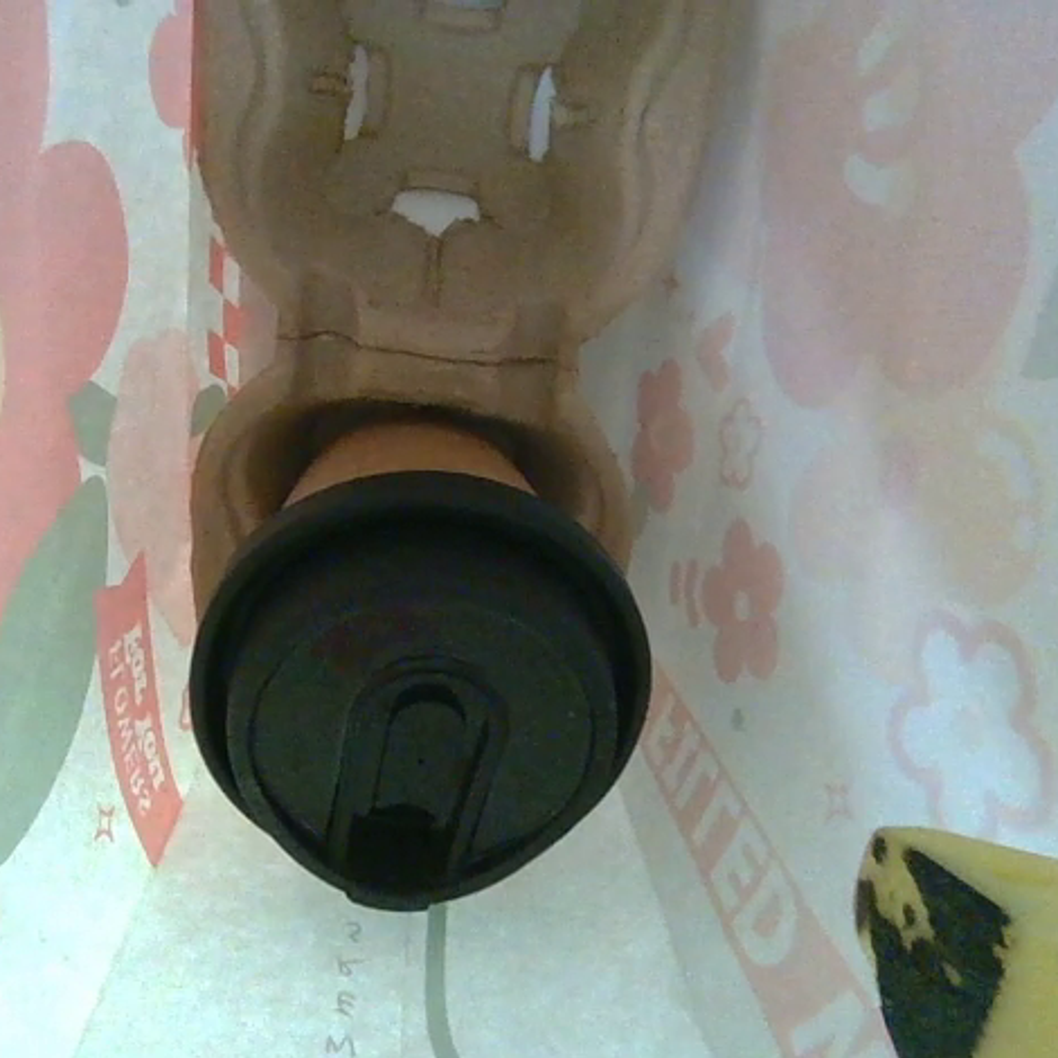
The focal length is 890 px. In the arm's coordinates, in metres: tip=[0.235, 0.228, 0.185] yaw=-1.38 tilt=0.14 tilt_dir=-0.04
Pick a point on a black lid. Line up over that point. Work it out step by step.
Black lid: pixel (424, 662)
Going straight down, the gripper lands at: (405, 630)
Gap right in the picture ≈ 0.003 m
Gap up in the picture ≈ -0.006 m
Picture right, in the arm's axes = (cos(yaw), sin(yaw)) = (cos(-1.38), sin(-1.38)) = (0.190, -0.982)
Picture up, in the arm's axes = (-sin(yaw), cos(yaw)) = (0.982, 0.190)
Move = gap right × picture right + gap up × picture up = 0.003 × (0.190, -0.982) + (-0.006) × (0.982, 0.190) = (-0.005, -0.004) m
New position = tip + move = (0.235, 0.228) + (-0.005, -0.004) = (0.230, 0.224) m
Distance to move = √((-0.005)² + (-0.004)²) = 0.006 m
Lined up before moving (within 0.02 m)? 0.006 < 0.02, so yes
